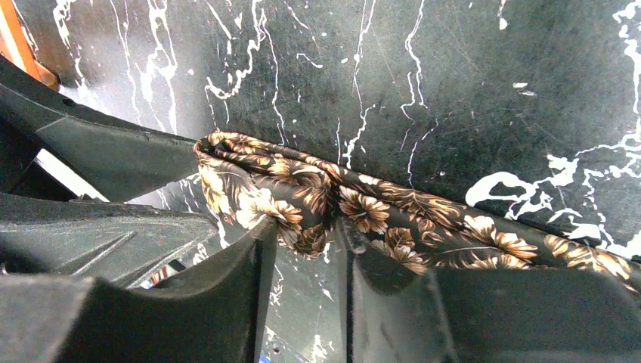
Give me the range from the camera to the spot at pixel 468,115. I need it in millimetres. Digits only.
Answer:
106
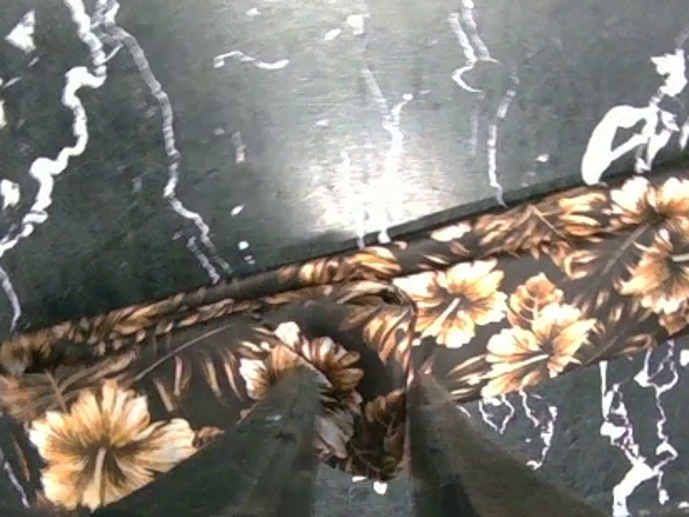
Give me the range from the camera to the spot at pixel 297,45. I need it in millimetres. Digits only.
Answer:
144
